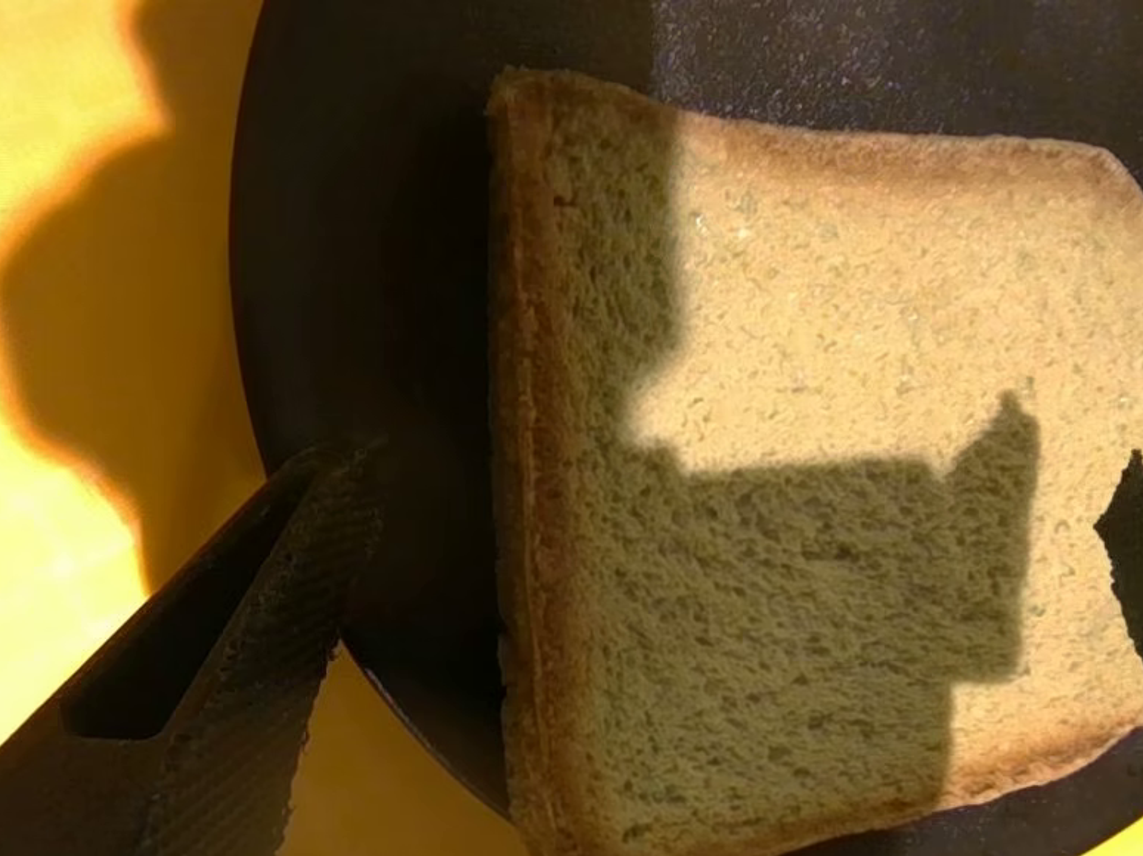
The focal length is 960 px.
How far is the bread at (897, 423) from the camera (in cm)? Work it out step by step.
Physical size ≈ 10.4 cm
Endpoints: (894, 134), (903, 820)
Size in pixels = √((903 − 894)² + (820 − 134)²) = 686 px
Distance = focal length × physical size / size in pixels = 960 × 10.4 / 686 = 14.6 cm
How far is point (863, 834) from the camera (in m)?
0.15
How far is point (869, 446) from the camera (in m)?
0.14
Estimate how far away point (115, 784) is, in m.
0.07
